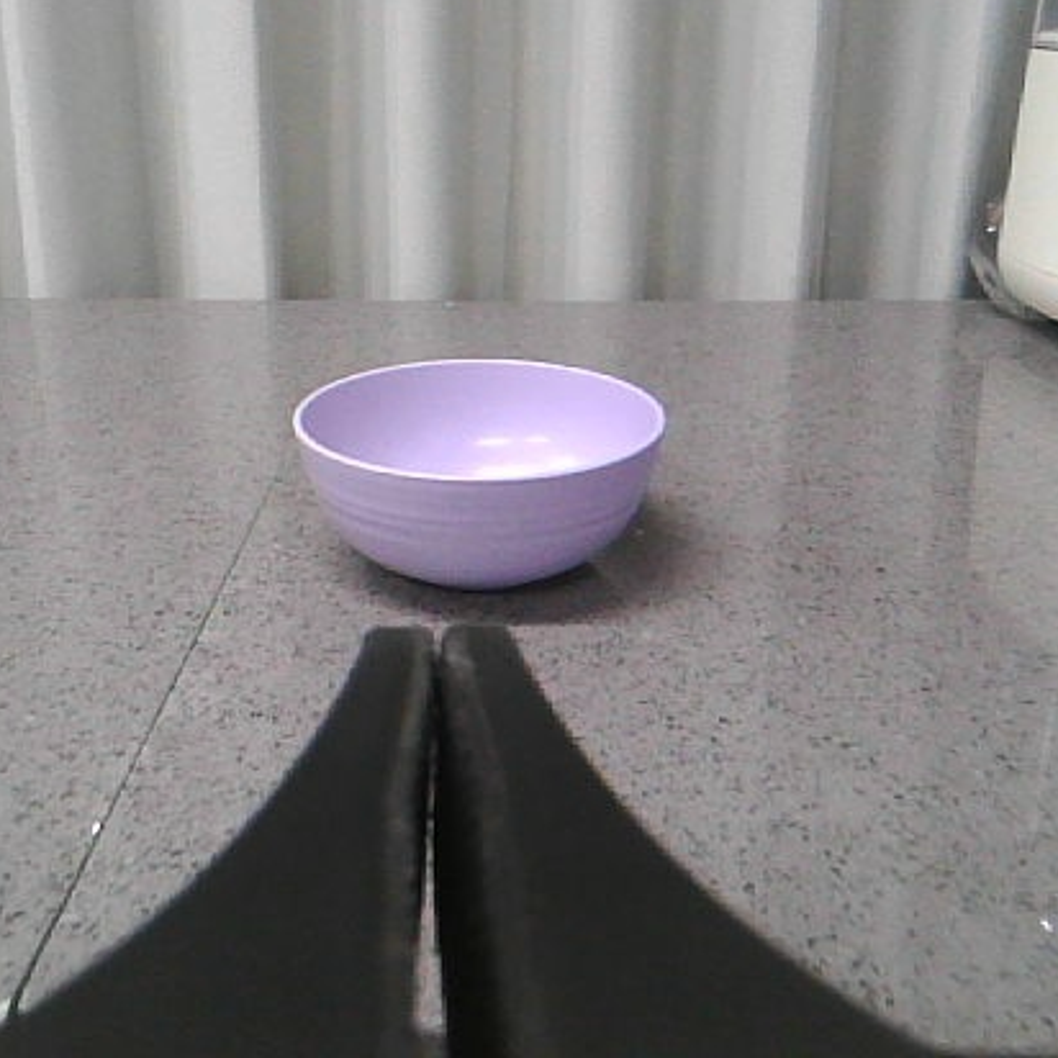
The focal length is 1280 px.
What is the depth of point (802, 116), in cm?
83.5
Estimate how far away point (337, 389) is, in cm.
49.5
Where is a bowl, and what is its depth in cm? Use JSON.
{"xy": [468, 435], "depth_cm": 51.8}
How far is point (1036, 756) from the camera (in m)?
0.35
